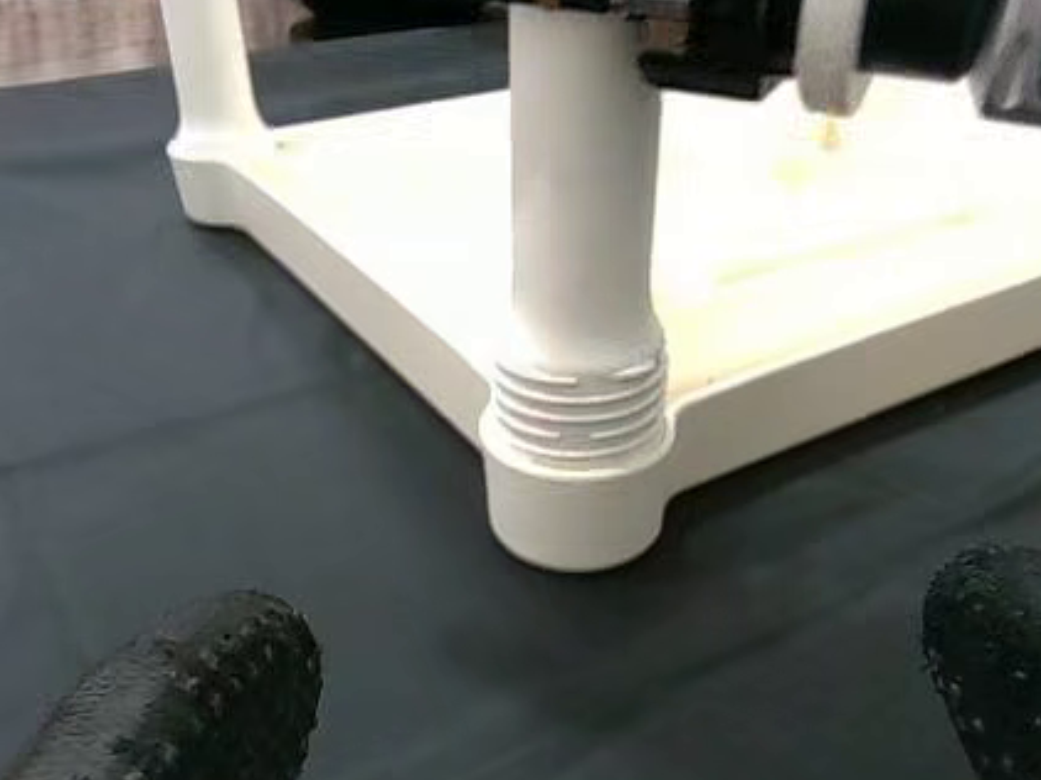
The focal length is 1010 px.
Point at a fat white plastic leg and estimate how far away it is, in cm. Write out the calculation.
Position in the image: (576, 430)
Endpoints: (576, 13), (576, 568)
Span in pixels = 568 - 13 = 555 px
Actual span ~ 13.3 cm
Depth = focal length * actual span / span in pixels = 1010 * 13.3 / 555 = 24.2 cm
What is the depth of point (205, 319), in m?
0.398
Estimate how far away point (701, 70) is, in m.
0.197
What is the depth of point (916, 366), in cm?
33.2
